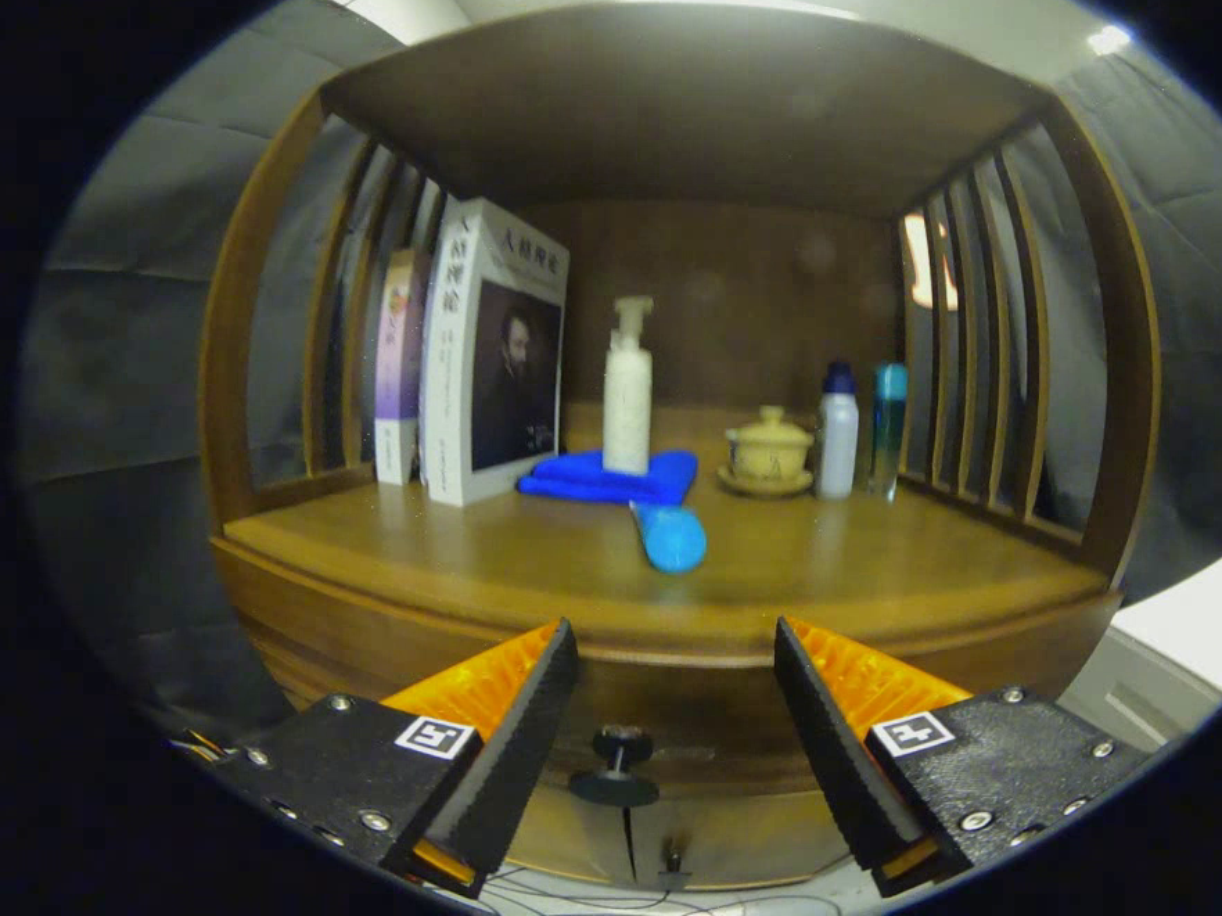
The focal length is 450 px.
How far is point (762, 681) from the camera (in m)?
0.132
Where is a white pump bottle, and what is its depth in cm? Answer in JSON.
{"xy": [625, 359], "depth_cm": 38.4}
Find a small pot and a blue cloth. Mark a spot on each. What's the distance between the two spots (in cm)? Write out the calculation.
Small pot: pixel (773, 442), depth: about 35.9 cm
Blue cloth: pixel (570, 477), depth: about 35.4 cm
Difference across the image: about 16.6 cm
Depth difference = 35.9 - 35.4 = 0.5 cm
Straight-line distance = sqrt(difference across the image^2 + depth difference^2) = sqrt(16.6^2 + 0.5^2) = 16.6 cm
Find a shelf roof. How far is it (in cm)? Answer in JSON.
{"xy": [620, 100], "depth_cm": 25.1}
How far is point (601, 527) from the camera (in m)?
0.280
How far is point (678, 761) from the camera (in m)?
0.133
